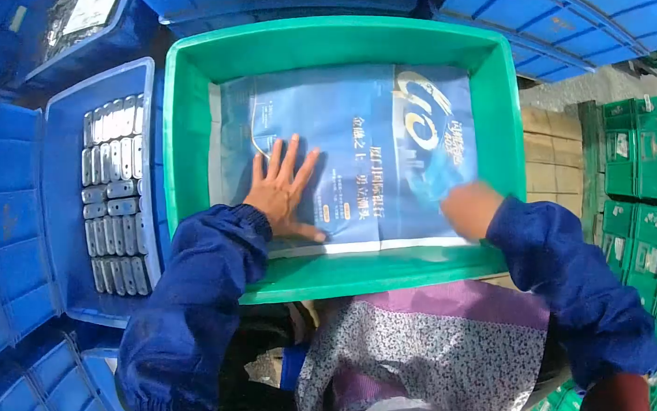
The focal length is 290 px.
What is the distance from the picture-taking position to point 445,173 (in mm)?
452

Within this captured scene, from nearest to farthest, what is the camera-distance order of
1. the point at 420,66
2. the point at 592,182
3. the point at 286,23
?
1. the point at 286,23
2. the point at 420,66
3. the point at 592,182

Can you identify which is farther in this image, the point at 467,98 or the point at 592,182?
the point at 592,182

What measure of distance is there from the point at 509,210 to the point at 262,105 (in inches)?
15.31

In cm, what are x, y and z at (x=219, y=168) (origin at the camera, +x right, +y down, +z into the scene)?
(-17.9, -6.1, 44.7)

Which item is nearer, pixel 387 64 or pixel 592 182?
pixel 387 64

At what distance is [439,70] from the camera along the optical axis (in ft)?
1.362

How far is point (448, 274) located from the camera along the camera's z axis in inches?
13.16

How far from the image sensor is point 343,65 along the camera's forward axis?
426 millimetres

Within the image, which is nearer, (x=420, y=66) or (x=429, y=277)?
(x=429, y=277)

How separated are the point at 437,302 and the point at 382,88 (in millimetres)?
400

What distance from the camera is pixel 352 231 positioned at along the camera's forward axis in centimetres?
46.3

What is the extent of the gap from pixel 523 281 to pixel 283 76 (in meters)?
0.447

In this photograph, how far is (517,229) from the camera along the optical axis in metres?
0.258

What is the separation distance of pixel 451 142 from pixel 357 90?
0.181 metres

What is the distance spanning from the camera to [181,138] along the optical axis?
33.2 cm

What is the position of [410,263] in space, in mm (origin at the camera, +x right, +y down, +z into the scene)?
(107, 76, 363)

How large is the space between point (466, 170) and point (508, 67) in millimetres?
189

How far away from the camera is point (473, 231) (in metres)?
0.373

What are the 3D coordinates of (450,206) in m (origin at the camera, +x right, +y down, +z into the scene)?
(0.163, 0.000, 0.364)

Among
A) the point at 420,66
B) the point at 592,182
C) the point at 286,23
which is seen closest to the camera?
the point at 286,23

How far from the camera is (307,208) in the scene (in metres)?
0.464

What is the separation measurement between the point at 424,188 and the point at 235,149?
317 millimetres
